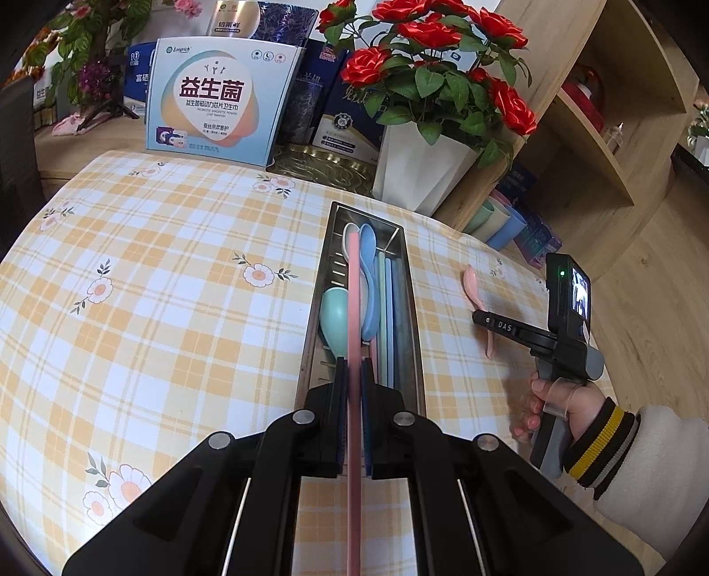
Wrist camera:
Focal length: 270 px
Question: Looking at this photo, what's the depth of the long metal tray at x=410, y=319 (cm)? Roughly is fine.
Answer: 24

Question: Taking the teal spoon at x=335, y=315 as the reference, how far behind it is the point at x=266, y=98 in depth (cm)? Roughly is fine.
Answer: 11

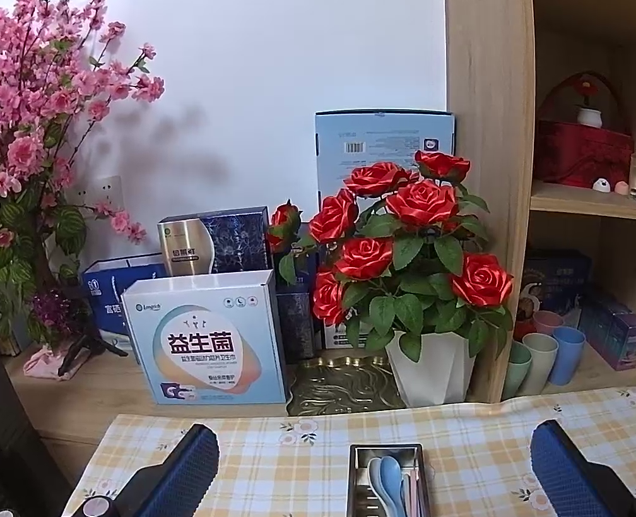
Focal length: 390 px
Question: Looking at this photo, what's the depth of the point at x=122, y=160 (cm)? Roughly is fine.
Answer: 84

